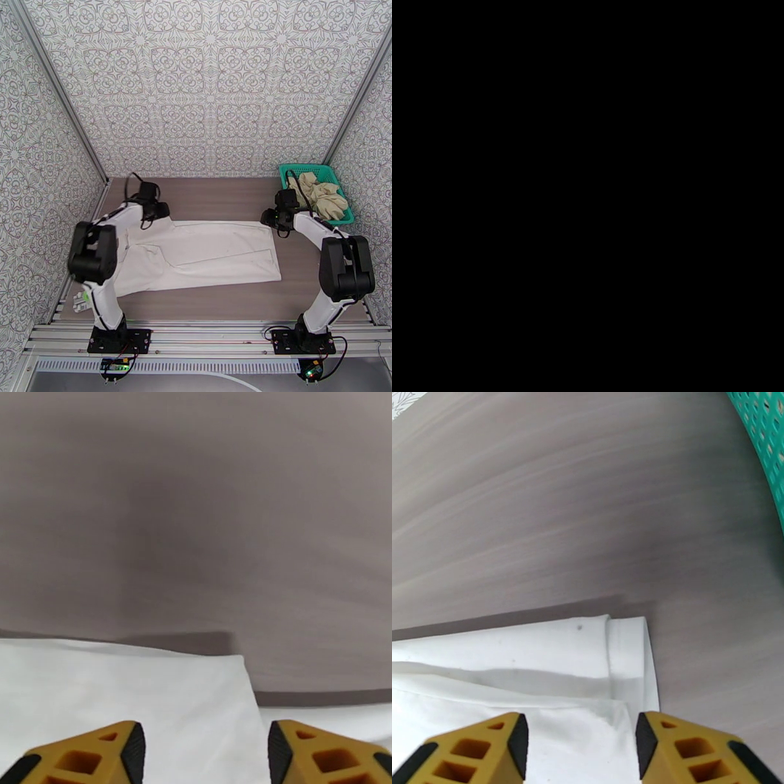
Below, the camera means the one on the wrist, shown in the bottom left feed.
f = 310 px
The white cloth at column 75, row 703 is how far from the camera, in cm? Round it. 13
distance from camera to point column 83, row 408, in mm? 137
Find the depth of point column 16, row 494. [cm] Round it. 13
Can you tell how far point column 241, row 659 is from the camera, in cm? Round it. 15
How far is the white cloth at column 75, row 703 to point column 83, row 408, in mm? 150
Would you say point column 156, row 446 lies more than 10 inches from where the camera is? no
